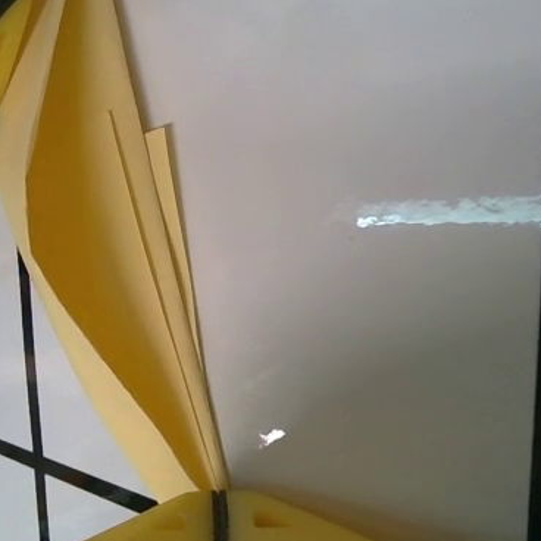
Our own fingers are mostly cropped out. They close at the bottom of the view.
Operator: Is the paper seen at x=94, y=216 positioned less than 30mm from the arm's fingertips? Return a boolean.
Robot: false
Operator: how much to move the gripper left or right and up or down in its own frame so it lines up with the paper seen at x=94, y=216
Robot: left 22mm / up 42mm
